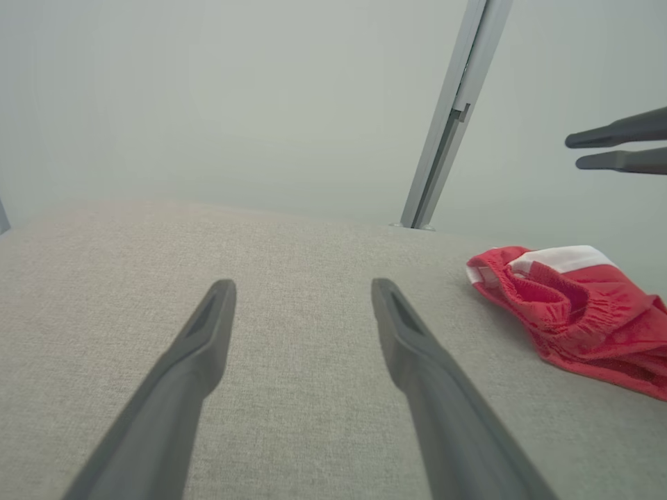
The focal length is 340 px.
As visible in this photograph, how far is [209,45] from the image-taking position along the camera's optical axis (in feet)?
2.037

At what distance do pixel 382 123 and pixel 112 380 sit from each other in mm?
646

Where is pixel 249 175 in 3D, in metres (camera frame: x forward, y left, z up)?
(0.743, 0.183, 0.163)

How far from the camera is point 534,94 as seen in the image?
0.679m

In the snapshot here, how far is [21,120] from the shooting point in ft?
2.203

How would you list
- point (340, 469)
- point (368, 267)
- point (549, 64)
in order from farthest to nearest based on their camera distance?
1. point (549, 64)
2. point (368, 267)
3. point (340, 469)

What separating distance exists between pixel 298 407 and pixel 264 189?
61.9 cm

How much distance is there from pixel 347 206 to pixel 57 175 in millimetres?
667

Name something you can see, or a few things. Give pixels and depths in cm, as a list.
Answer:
- garment [601,326]: 23.9 cm

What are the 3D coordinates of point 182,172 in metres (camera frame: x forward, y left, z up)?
(0.737, 0.331, 0.171)

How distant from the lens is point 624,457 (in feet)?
0.684

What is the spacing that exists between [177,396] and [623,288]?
31.3cm

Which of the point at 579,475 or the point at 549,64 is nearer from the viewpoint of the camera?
the point at 579,475

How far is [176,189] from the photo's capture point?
75.5 cm

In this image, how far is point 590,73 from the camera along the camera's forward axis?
25.95 inches

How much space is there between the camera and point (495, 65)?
2.161ft

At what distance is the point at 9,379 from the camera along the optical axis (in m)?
0.181

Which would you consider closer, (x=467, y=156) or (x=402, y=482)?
(x=402, y=482)
